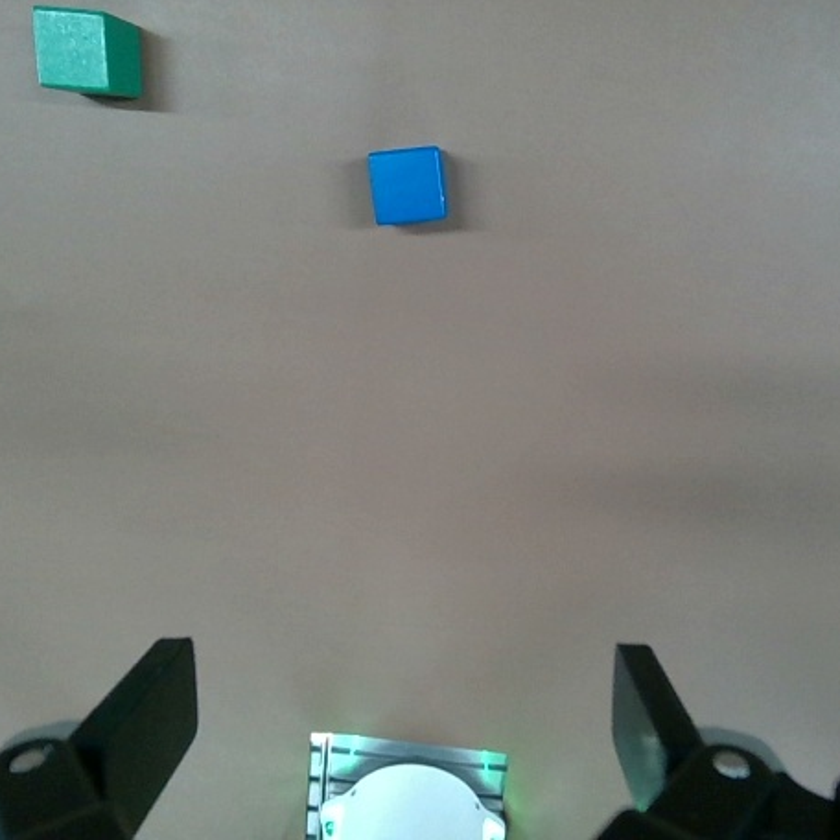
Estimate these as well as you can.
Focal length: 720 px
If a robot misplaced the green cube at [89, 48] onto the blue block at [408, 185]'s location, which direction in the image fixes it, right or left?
Left

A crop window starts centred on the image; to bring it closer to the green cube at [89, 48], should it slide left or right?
Left

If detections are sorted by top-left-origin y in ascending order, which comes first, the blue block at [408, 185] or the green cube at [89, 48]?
The green cube

